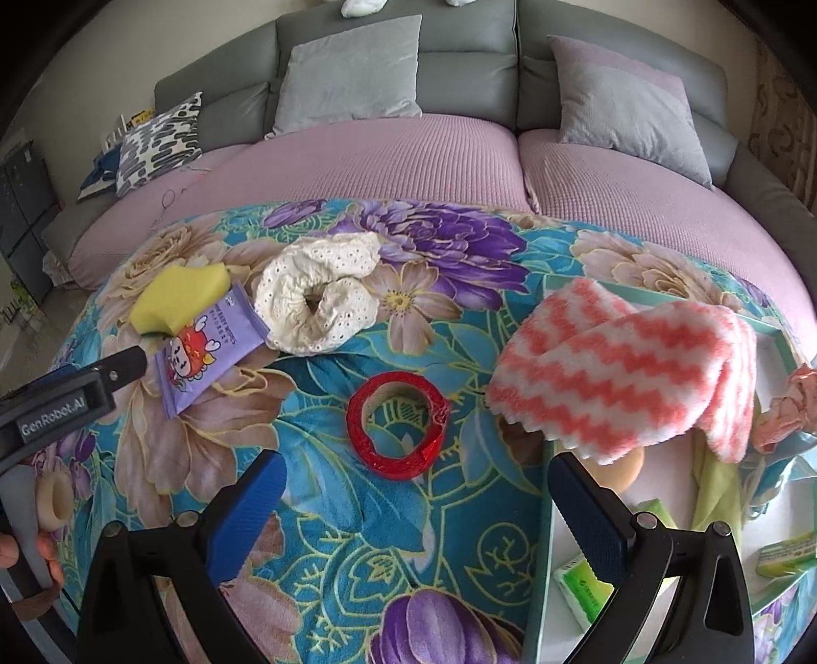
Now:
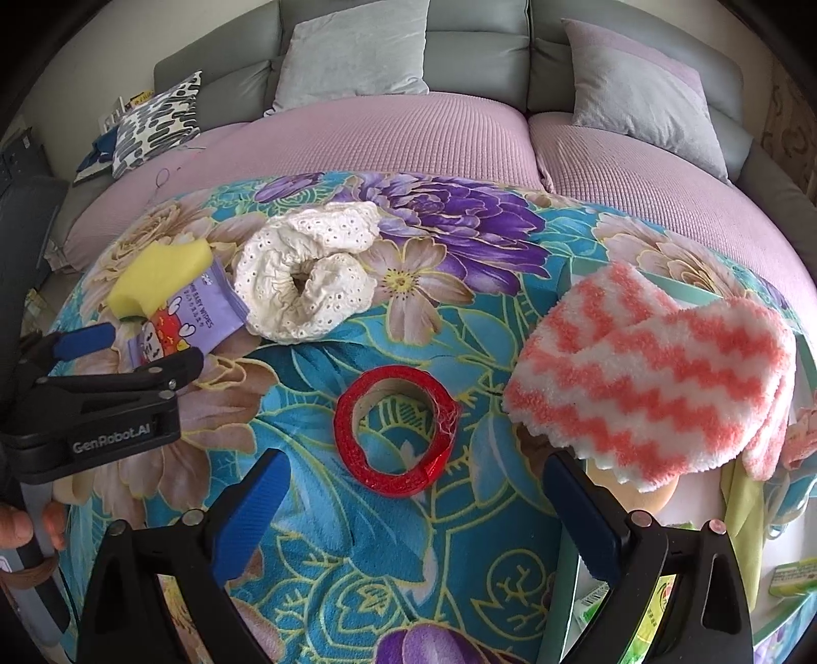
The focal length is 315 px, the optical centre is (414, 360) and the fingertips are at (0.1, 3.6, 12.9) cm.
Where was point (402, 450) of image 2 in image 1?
[403, 441]
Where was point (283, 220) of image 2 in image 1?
[299, 249]
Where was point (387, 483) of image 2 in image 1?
[391, 465]
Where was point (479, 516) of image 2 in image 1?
[469, 494]
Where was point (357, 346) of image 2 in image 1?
[364, 356]
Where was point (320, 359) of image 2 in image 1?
[332, 368]
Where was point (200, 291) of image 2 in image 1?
[225, 311]
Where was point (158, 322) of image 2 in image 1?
[185, 337]
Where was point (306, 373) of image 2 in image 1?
[320, 380]
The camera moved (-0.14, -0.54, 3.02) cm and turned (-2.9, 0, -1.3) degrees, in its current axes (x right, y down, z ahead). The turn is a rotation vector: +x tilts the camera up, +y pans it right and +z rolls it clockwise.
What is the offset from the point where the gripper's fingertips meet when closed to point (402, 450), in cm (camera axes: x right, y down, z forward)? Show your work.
Same point in image 1: (403, 441)
Lens distortion: small
Corrected for the turn = (403, 441) rotated by (2.9, 0, 1.3) degrees = (401, 424)
Parallax in y = 424 - 450 = -26 px
Pixels from centre = 424 - 360 = 64 px
Depth = (focal length * move down - pixels from centre * move ahead) / parallax = (315 * (-0.54) - 64 * 3.02) / (-26) = (-170.1 - 193.28) / (-26) = -363.38 / (-26) = 14.0 cm
Right of the camera = (x - centre x) * depth / focal length = (402 - 414) * 14.0 / 315 = -0.5 cm
Down from the camera = (y - centre y) * depth / focal length = (450 - 360) * 14.0 / 315 = 4.0 cm
From the fingertips = (right, down, depth) - fingertips = (-0.5, 4.0, 14.0) - (0.1, 3.6, 12.9) = (-0.6, 0.4, 1.1) cm
Between the fingers? maybe
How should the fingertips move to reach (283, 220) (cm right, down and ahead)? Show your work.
Same point in image 1: (299, 249)
Lens distortion: too large to triangulate
Depth: about 15.3 cm
Right of the camera: about -7.3 cm
Down from the camera: about -7.8 cm
From the fingertips = (right, down, depth) - fingertips = (-7.3, -7.8, 15.3) - (0.1, 3.6, 12.9) = (-7.4, -11.4, 2.4) cm
Between the fingers? no
